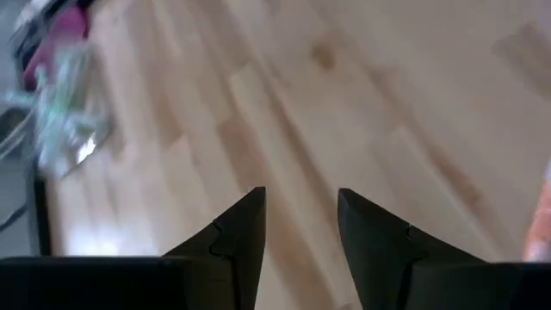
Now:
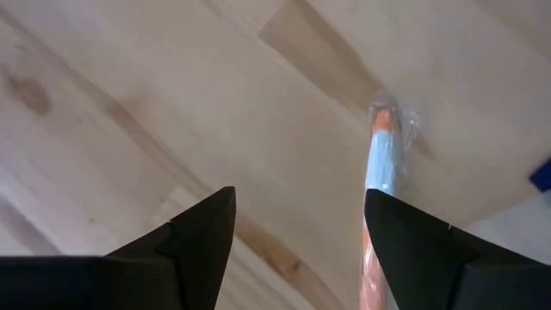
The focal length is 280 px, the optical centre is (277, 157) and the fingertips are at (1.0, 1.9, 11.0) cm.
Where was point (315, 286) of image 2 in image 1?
[489, 216]
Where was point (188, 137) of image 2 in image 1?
[419, 97]
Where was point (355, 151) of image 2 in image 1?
out of view
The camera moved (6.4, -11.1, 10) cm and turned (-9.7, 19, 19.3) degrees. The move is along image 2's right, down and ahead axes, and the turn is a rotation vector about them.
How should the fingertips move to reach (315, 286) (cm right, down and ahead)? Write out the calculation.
In image 1: (489, 216)
Lens distortion: small
Corrected for the turn = (489, 216) rotated by (9.7, -19, -19.3) degrees = (368, 116)
Disparity in y = 116 - 286 = -170 px
Pixels from centre = 116 - 157 = -41 px
Depth = (focal length · move down - pixels from centre · move ahead) / disparity = (280 · (-11.1) - (-41) · 10) / (-170) = (-3108 - (-410)) / (-170) = -2698 / (-170) = 15.9 cm
Right of the camera = (x - centre x) · depth / focal length = (315 - 277) · 15.9 / 280 = 2.2 cm
Down from the camera = (y - centre y) · depth / focal length = (286 - 157) · 15.9 / 280 = 7.3 cm
From the fingertips = (right, down, depth) - fingertips = (2.2, 7.3, 15.9) - (1.0, 1.9, 11.0) = (1.2, 5.4, 4.9) cm
Between the fingers? no
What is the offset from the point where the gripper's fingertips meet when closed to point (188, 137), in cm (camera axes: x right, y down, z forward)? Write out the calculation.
In image 1: (419, 97)
Lens distortion: small
Corrected for the turn = (419, 97) rotated by (9.7, -19, -19.3) degrees = (289, 26)
Disparity in y = 26 - 137 = -111 px
Pixels from centre = 26 - 157 = -131 px
Depth = (focal length · move down - pixels from centre · move ahead) / disparity = (280 · (-11.1) - (-131) · 10) / (-111) = (-3108 - (-1310)) / (-111) = -1798 / (-111) = 16.2 cm
Right of the camera = (x - centre x) · depth / focal length = (188 - 277) · 16.2 / 280 = -5.1 cm
Down from the camera = (y - centre y) · depth / focal length = (137 - 157) · 16.2 / 280 = -1.2 cm
From the fingertips = (right, down, depth) - fingertips = (-5.1, -1.2, 16.2) - (1.0, 1.9, 11.0) = (-6.1, -3.1, 5.2) cm
Between the fingers? no
